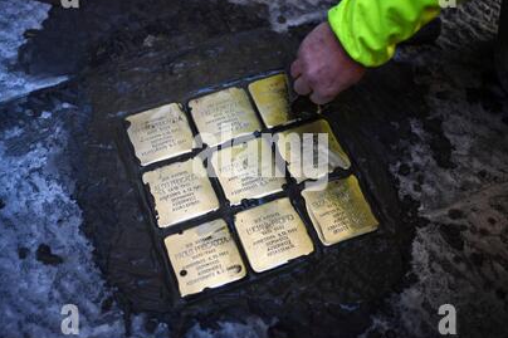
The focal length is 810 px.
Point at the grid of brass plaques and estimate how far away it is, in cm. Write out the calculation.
Position in the image: (237, 189)
Edges: (133, 153), (377, 224)
Apparent span = sqrt((377 - 133)^2 + (224 - 153)^2) = 254 px
Actual span: about 36.0 cm
Depth = focal length * actual span / apparent span = 810 * 36.0 / 254 = 114.8 cm
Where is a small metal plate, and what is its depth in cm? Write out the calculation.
Position in the image: (204, 258)
Edges: (169, 258), (240, 256)
Apparent span = sqrt((240 - 169)^2 + (258 - 256)^2) = 71 px
Actual span: about 9.8 cm
Depth = focal length * actual span / apparent span = 810 * 9.8 / 71 = 111.8 cm
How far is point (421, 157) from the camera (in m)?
1.20
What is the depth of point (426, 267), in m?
1.12
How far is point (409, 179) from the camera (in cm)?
118.2
